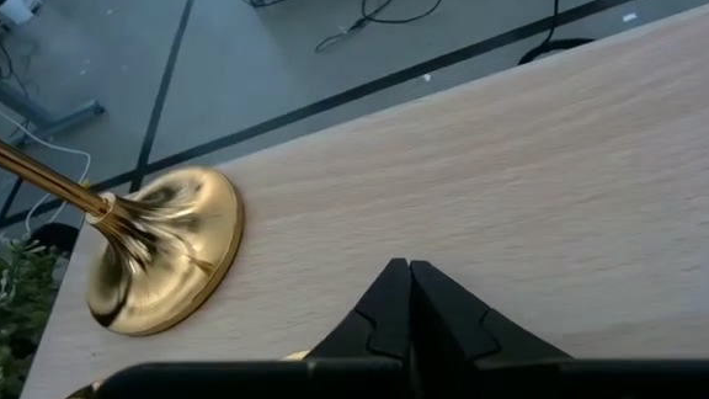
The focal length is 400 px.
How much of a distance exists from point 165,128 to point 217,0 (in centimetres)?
86.0

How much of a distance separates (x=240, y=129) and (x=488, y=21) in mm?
991

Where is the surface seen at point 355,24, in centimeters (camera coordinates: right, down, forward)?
(0.4, -70.3, 159.9)

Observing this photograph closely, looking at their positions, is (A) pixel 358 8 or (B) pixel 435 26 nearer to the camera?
(B) pixel 435 26

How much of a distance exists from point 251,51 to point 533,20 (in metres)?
1.193

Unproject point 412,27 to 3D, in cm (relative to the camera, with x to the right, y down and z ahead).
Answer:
(21.5, -62.6, 144.8)

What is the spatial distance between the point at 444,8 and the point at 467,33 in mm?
177

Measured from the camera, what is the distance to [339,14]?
167.5 centimetres

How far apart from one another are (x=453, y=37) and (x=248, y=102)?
84.8cm

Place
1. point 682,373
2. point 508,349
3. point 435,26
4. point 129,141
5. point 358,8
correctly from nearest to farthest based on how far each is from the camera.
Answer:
1. point 682,373
2. point 508,349
3. point 435,26
4. point 358,8
5. point 129,141

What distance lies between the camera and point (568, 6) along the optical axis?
1210 millimetres

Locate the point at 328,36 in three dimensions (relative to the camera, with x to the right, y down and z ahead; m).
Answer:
(-0.106, -0.666, 1.635)

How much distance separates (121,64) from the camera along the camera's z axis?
7.383 ft

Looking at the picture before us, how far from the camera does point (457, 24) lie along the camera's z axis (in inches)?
53.77

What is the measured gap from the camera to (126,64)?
2229 millimetres

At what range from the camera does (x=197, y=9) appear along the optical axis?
7.374ft

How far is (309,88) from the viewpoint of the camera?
1539 millimetres

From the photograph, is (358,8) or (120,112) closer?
(358,8)

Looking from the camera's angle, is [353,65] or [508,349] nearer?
[508,349]

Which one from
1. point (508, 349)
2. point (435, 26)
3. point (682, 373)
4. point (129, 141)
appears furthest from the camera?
point (129, 141)

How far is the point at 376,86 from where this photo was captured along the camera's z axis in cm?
139.9

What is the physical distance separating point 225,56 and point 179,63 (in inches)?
12.73

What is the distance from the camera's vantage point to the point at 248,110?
64.31 inches
